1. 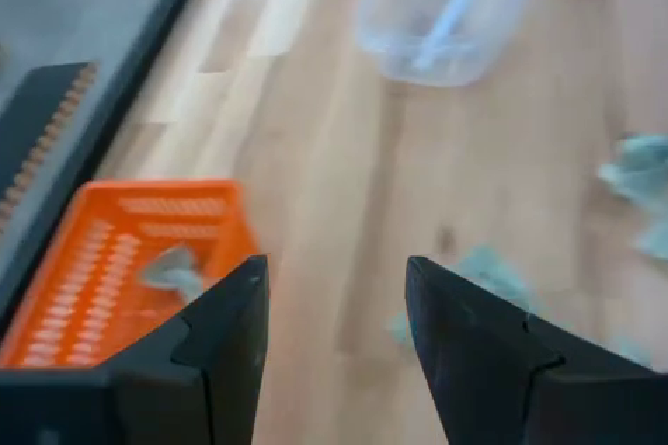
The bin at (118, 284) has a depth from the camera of 11.4 inches.
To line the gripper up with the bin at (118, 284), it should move 4.9 inches left and 3.8 inches down.
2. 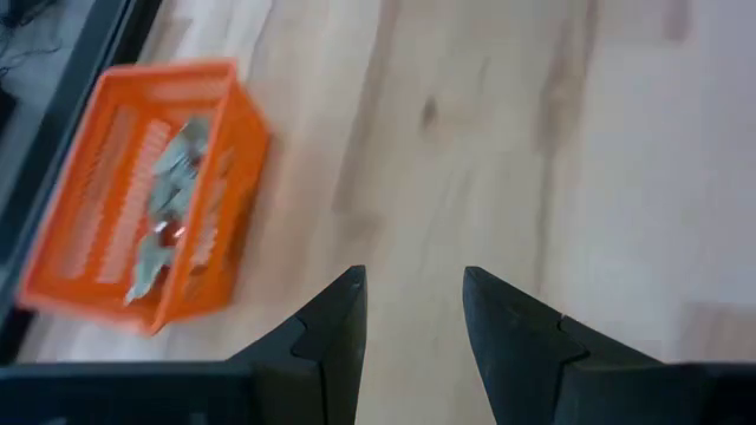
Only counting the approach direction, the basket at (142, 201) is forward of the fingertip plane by 6.3 inches.
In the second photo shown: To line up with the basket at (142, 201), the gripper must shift left.
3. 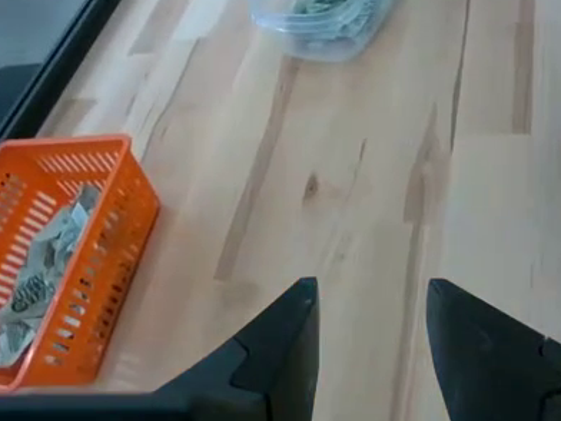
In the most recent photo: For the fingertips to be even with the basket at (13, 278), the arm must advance 7.0 inches.
